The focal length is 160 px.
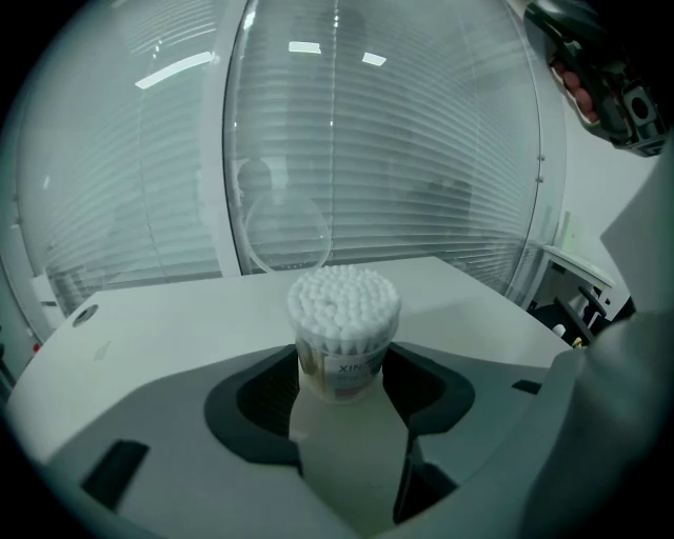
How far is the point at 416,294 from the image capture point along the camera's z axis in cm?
20.3

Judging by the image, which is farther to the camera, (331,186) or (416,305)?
(331,186)

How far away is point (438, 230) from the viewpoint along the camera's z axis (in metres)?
0.317

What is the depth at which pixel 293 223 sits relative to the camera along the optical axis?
243 millimetres

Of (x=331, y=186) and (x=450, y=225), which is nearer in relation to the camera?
(x=331, y=186)

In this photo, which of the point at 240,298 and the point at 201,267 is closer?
the point at 240,298

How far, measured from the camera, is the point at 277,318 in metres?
0.162

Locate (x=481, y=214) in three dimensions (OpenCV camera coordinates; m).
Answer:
(0.391, -0.149, 0.332)

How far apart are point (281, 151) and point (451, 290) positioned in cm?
32.4

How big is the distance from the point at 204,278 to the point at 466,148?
1.908 feet

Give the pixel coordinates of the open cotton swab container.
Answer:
(344, 332)

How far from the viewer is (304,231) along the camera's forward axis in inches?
9.94

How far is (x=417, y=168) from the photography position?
24.8 centimetres

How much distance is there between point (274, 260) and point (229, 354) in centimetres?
16.6

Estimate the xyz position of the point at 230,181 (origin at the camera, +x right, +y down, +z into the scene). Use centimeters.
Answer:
(-15.5, -12.6, 18.6)

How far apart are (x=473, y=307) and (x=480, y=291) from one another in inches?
2.33

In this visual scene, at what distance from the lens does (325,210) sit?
0.809 feet

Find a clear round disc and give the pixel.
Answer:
[283,235]

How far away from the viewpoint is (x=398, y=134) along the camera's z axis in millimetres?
214
